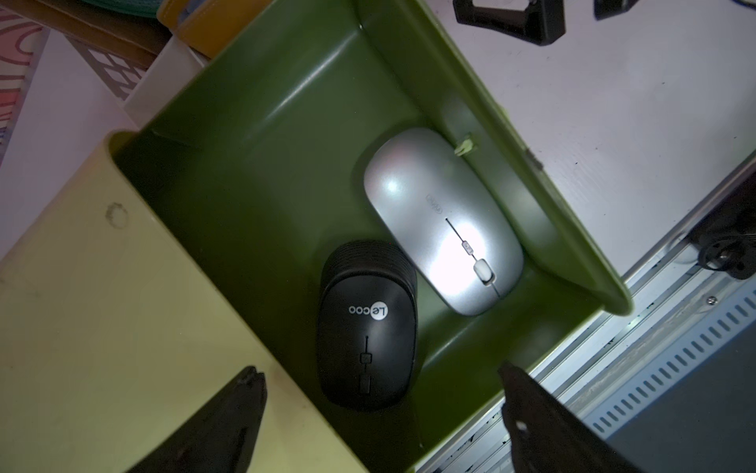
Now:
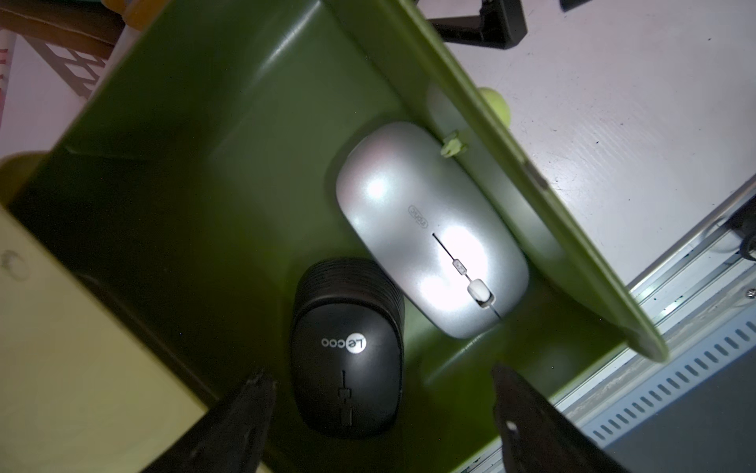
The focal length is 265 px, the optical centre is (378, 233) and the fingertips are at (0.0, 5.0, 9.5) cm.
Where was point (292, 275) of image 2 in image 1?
[318, 257]
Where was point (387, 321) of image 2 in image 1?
[406, 292]
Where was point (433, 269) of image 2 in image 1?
[445, 250]
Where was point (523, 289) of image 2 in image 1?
[518, 271]
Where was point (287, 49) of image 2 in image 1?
[326, 69]
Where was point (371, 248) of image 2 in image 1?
[393, 230]
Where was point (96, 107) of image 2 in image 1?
[178, 101]
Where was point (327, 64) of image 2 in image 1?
[357, 81]
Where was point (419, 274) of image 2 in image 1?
[433, 255]
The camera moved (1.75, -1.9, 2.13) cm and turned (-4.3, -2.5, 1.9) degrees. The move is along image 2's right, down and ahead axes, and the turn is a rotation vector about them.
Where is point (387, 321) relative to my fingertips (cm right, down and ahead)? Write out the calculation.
Same point in image 1: (406, 292)
Lens distortion: small
Without the rotation = (406, 292) rotated by (4.3, 2.5, -1.9) degrees = (419, 271)
Disparity in y = 271 − 321 = -50 px
Pixels from centre = 271 − 233 = 38 px
Depth = (focal length × move down − pixels from centre × move ahead) ÷ disparity = (265 × (-1.9) − 38 × 2.13) ÷ (-50) = (-503.5 − 80.94) ÷ (-50) = -584.44 ÷ (-50) = 11.7 cm
Right of the camera ≈ 0.4 cm
Down from the camera ≈ 3.6 cm
From the fingertips = (right, down, depth) − fingertips = (0.4, 3.6, 11.7) − (0.0, 5.0, 9.5) = (0.4, -1.4, 2.2) cm
Between the fingers? no
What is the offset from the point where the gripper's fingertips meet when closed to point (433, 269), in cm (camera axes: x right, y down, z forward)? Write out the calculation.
Same point in image 1: (445, 250)
Lens distortion: small
Without the rotation = (445, 250) rotated by (4.3, 2.5, -1.9) degrees = (458, 228)
Disparity in y = 228 − 269 = -41 px
Pixels from centre = 228 − 233 = -5 px
Depth = (focal length × move down − pixels from centre × move ahead) ÷ disparity = (265 × (-1.9) − (-5) × 2.13) ÷ (-41) = (-503.5 − (-10.65)) ÷ (-41) = -492.85 ÷ (-41) = 12.0 cm
Right of the camera = (x − centre x) × depth ÷ focal length = (433 − 378) × 12.0 ÷ 265 = 2.5 cm
Down from the camera = (y − centre y) × depth ÷ focal length = (269 − 233) × 12.0 ÷ 265 = 1.6 cm
From the fingertips = (right, down, depth) − fingertips = (2.5, 1.6, 12.0) − (0.0, 5.0, 9.5) = (2.5, -3.4, 2.5) cm
Between the fingers? no
